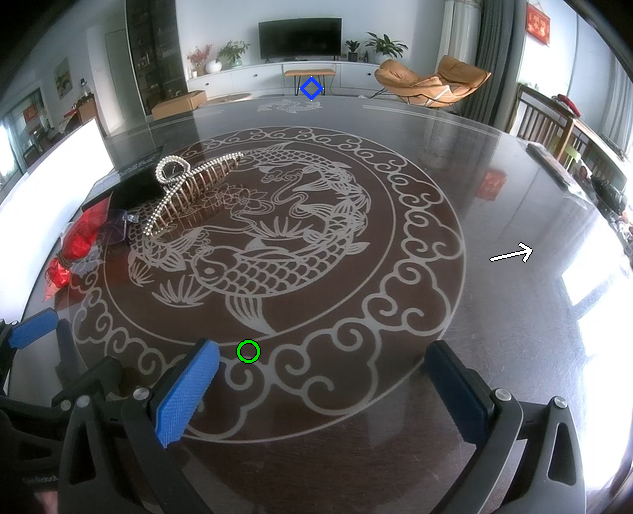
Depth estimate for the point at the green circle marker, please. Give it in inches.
About 4.6 inches.

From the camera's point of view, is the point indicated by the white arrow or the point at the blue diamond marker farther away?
It's the point at the blue diamond marker.

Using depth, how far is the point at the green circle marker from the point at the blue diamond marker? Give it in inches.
approx 105.0 inches

